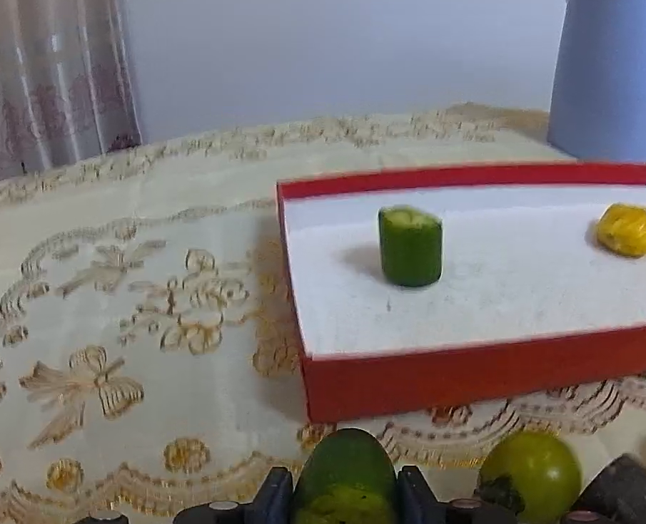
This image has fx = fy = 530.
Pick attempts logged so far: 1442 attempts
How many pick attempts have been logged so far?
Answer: So far, 1442 pick attempts have been logged.
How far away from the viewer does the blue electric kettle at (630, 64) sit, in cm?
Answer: 43.0 cm
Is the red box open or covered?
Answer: The red box is open at the top.
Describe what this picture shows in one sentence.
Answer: A gripper holds a green item at the near edge of a table with an embroidered cloth, where a shallow red box with a white inside holds a green chunk and a yellow item, and a round green fruit sits outside it.
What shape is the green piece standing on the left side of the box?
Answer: It is shaped like a short cylinder.
